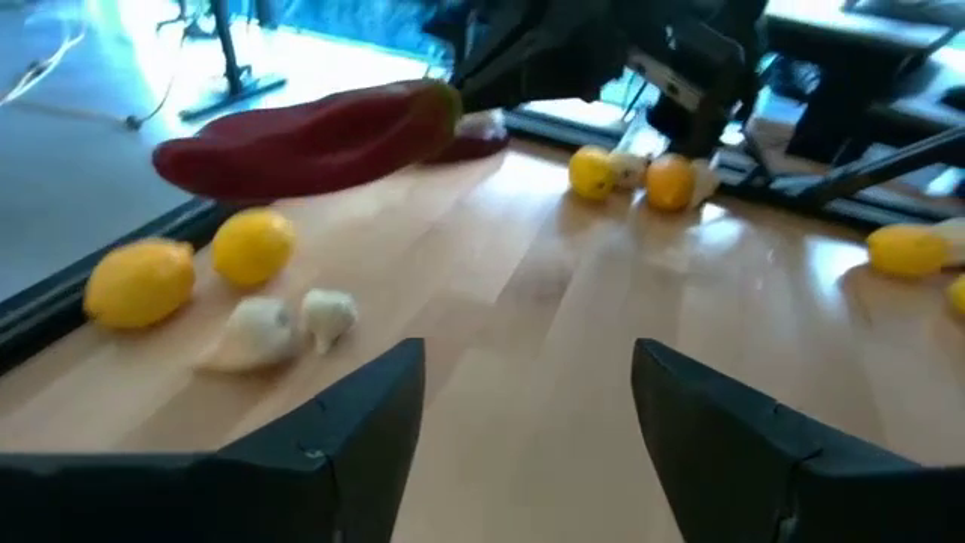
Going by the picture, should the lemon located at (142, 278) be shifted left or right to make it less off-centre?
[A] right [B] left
A
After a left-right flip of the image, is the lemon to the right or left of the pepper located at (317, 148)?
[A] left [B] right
B
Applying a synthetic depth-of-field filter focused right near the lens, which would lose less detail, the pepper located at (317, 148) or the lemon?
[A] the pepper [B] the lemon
A
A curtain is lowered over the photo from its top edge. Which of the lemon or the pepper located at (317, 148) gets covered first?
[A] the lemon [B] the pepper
B
